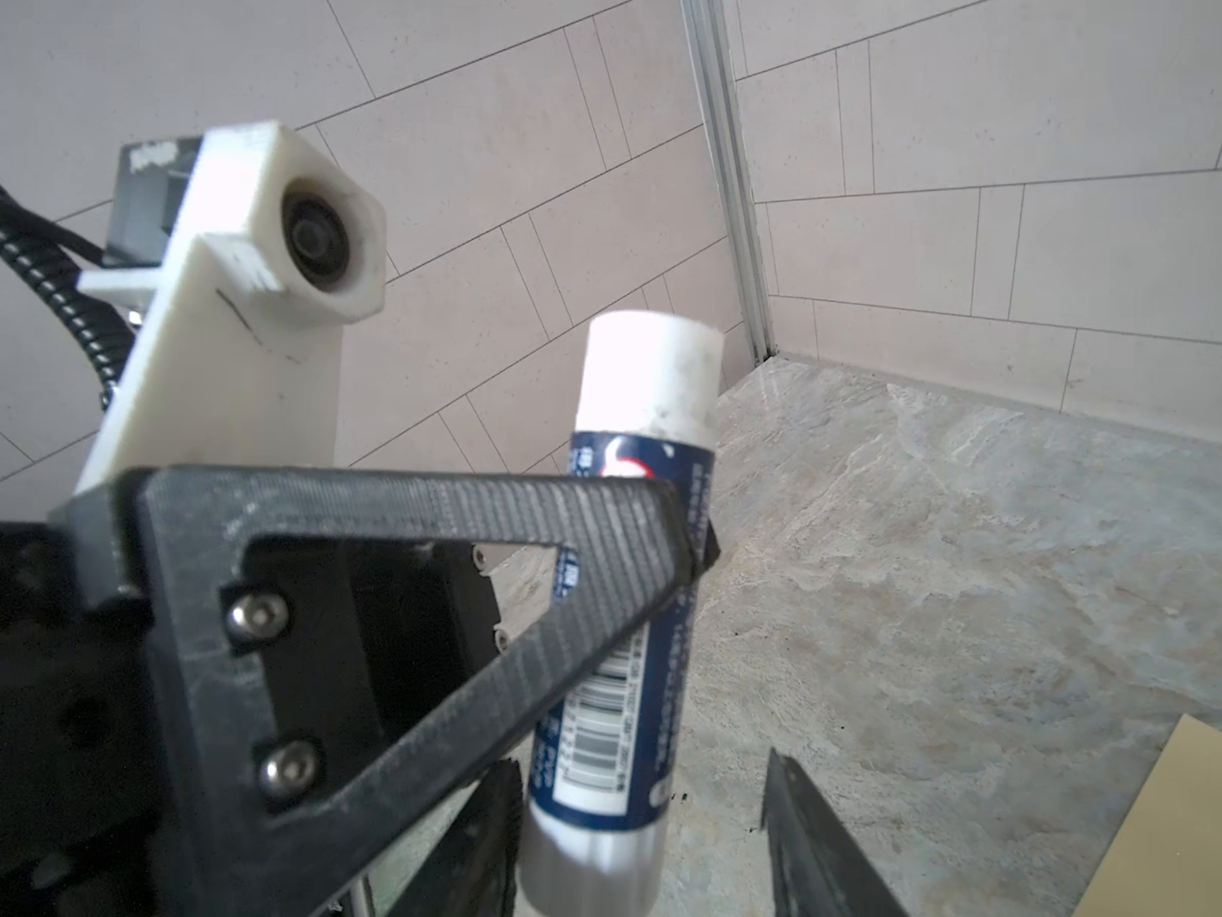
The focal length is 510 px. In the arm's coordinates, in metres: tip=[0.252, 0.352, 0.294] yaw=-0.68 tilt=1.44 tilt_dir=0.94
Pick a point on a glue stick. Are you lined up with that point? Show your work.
Glue stick: pixel (664, 664)
Going straight down, the gripper lands at: (636, 790)
Error right in the picture ≈ 0.014 m
Error up in the picture ≈ 0.001 m
Picture right, in the arm's axes = (cos(yaw), sin(yaw)) = (cos(-0.68), sin(-0.68)) = (0.778, -0.629)
Picture up, in the arm's axes = (-sin(yaw), cos(yaw)) = (0.629, 0.778)
Move = error right · picture right + error up · picture up = 0.014 · (0.778, -0.629) + 0.001 · (0.629, 0.778) = (0.012, -0.008) m
Goal = tip + move = (0.252, 0.352) + (0.012, -0.008) = (0.264, 0.344) m
Distance to move = √(0.012² + (-0.008)²) = 0.014 m
Lined up (within 0.02 m)? 0.014 < 0.02, so yes
